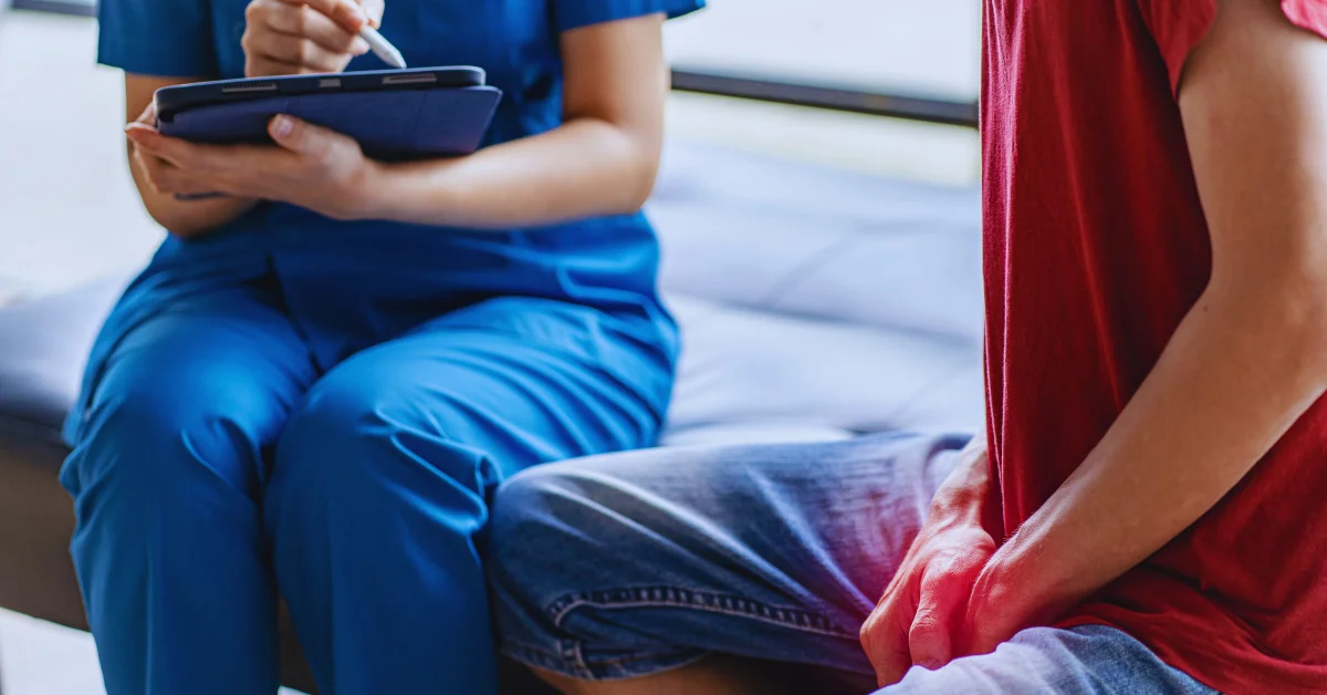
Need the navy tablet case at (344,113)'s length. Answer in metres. 0.24 m
